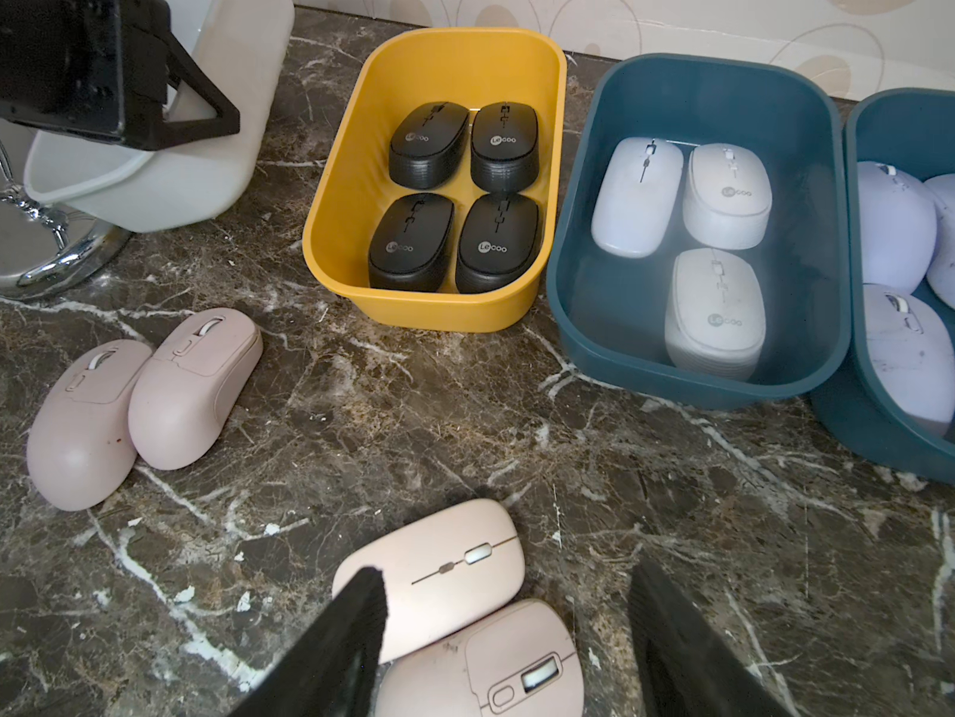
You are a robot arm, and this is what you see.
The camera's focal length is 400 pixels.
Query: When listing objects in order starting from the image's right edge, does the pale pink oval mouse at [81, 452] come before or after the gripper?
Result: After
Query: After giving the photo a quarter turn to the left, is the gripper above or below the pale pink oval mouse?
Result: Above
